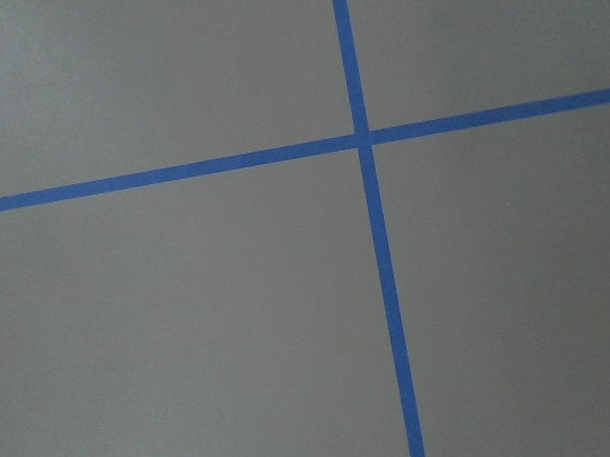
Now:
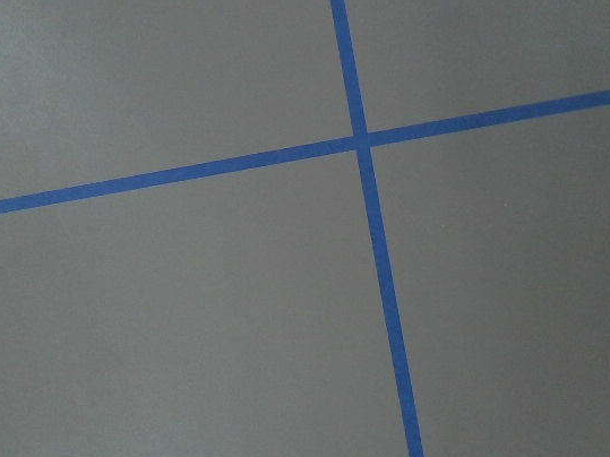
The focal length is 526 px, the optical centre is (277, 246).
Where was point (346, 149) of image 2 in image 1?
[348, 147]
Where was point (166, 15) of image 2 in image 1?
[167, 12]
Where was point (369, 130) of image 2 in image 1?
[371, 128]
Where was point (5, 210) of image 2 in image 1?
[4, 208]
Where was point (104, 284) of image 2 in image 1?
[105, 282]
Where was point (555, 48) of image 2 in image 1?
[556, 46]
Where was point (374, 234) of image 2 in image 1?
[375, 232]
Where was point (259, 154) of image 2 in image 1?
[260, 152]
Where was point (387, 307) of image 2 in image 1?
[388, 305]
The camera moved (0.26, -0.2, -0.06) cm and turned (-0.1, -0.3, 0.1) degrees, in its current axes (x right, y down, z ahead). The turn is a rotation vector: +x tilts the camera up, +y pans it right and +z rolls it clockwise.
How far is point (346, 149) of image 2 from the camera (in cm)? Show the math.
Same point in image 1: (348, 147)
Lens distortion: small
With the camera's turn undone = (348, 147) rotated by (0.1, 0.3, -0.1) degrees = (351, 146)
Shift in x = 351 - 346 = 5 px, too small to triangulate
Depth ~ 37.4 cm
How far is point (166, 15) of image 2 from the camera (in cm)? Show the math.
Same point in image 1: (167, 12)
Lens distortion: small
With the camera's turn undone = (167, 12) rotated by (0.1, 0.3, -0.1) degrees = (169, 11)
Shift in y = 11 - 15 = -4 px, too small to triangulate
Depth ~ 38.5 cm
